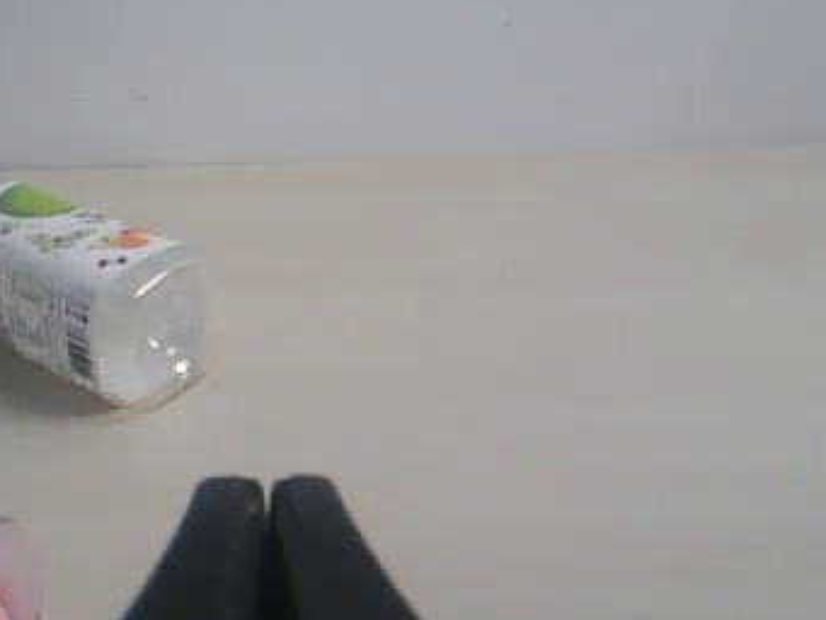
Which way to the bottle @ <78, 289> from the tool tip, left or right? Left
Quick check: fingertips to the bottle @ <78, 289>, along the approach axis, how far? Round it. About 33 centimetres
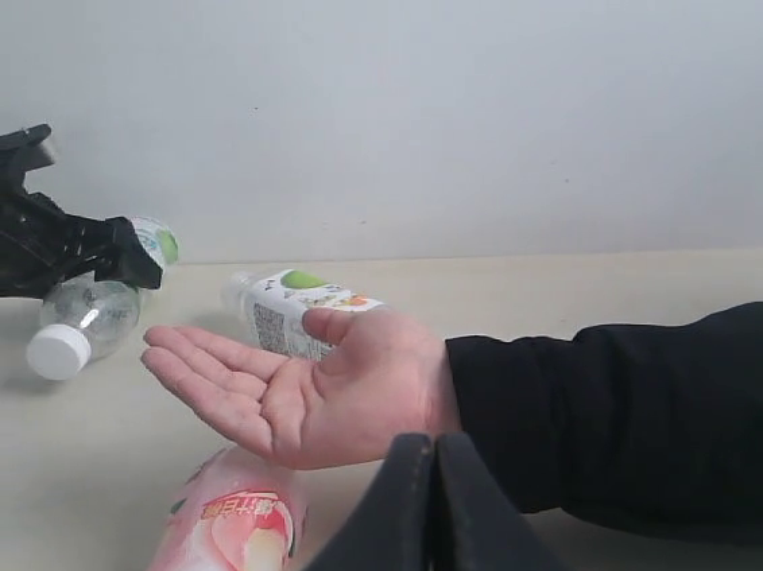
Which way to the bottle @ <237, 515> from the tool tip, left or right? Left
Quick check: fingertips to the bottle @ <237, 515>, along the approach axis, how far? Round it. About 16 centimetres
